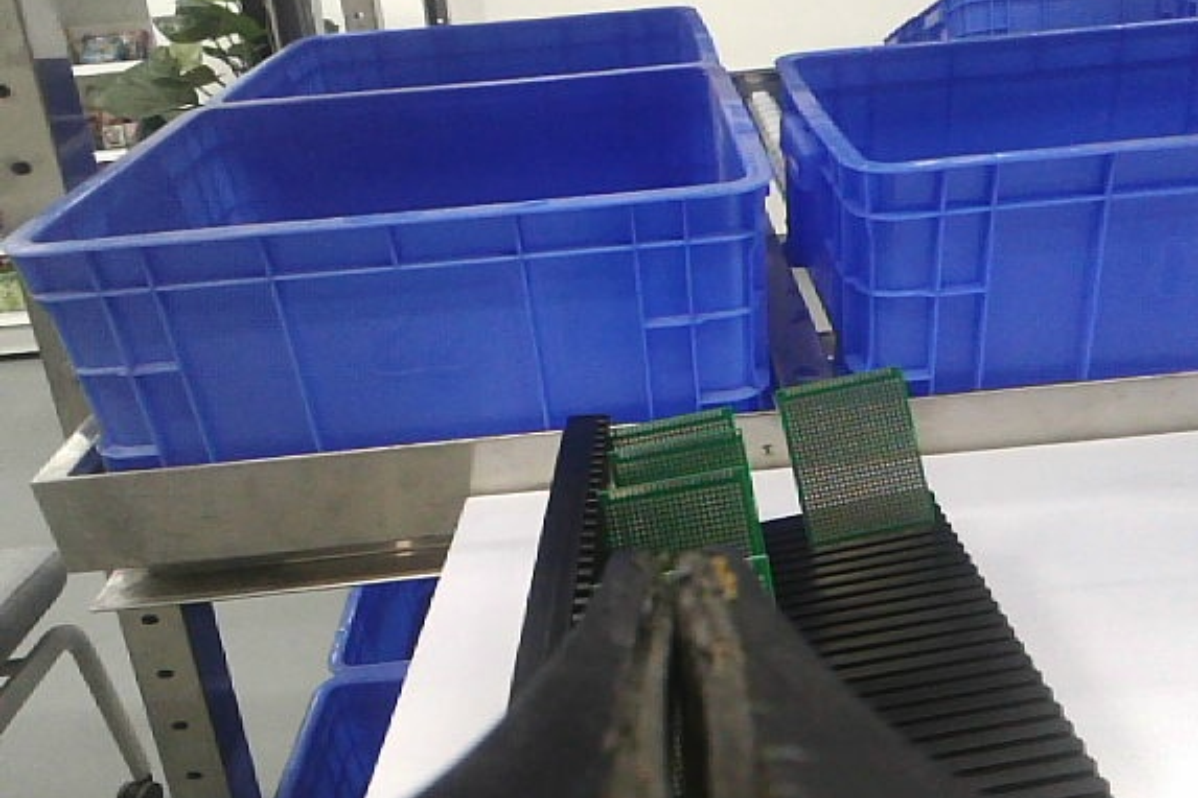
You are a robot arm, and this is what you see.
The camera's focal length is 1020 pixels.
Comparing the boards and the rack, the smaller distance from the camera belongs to the rack.
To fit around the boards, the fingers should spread 5.9 centimetres.
